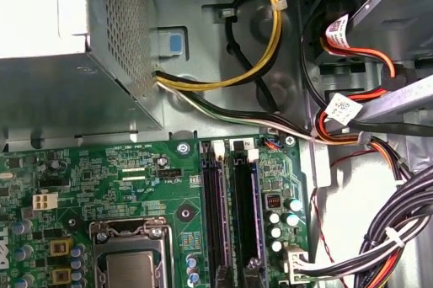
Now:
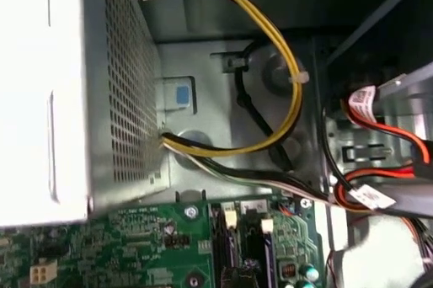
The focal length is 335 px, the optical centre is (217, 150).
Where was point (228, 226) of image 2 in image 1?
[217, 158]
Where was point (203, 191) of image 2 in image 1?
[194, 131]
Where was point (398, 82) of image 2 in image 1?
[367, 6]
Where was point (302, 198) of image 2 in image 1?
[286, 135]
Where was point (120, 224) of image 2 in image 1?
[116, 159]
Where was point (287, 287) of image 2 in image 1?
[272, 216]
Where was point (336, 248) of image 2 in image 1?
[319, 185]
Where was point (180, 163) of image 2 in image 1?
[173, 107]
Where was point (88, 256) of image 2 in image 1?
[86, 189]
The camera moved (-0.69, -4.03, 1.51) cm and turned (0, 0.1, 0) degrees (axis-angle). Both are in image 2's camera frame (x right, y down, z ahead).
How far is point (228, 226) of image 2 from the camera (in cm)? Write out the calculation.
In image 1: (217, 158)
Lens distortion: small
With the camera's turn undone = (217, 158) rotated by (0, -0.1, 0) degrees = (216, 158)
Shift in y = 158 - 226 = -68 px
Pixels from centre = 158 - 150 = 8 px
Depth = (focal length * move down - pixels from centre * move ahead) / shift = (335 * (-4.03) - 8 * 1.51) / (-68) = (-1350.05 - 12.08) / (-68) = -1362.13 / (-68) = 20.0 cm
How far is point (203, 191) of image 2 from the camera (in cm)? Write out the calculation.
In image 1: (194, 131)
Lens distortion: small
With the camera's turn undone = (194, 131) rotated by (0, -0.1, 0) degrees = (193, 131)
Shift in y = 131 - 191 = -60 px
Pixels from centre = 131 - 150 = -19 px
Depth = (focal length * move down - pixels from centre * move ahead) / shift = (335 * (-4.03) - (-19) * 1.51) / (-60) = (-1350.05 - (-28.69)) / (-60) = -1321.36 / (-60) = 22.0 cm
